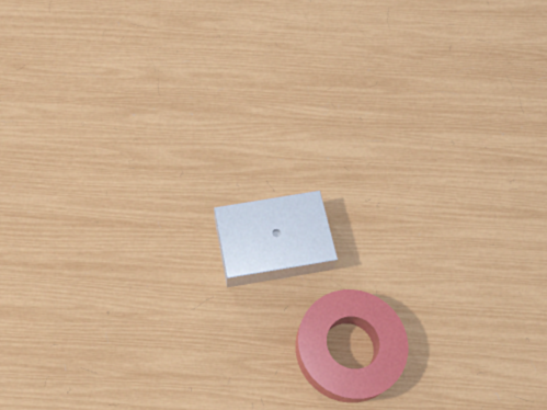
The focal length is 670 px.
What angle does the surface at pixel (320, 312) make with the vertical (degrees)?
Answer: 90
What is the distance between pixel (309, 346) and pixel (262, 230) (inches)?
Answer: 3.1
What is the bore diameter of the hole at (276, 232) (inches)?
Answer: 0.2
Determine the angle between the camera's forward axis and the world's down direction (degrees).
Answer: 24
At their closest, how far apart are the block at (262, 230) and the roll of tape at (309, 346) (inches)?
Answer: 0.8
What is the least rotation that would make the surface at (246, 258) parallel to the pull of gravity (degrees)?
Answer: 90
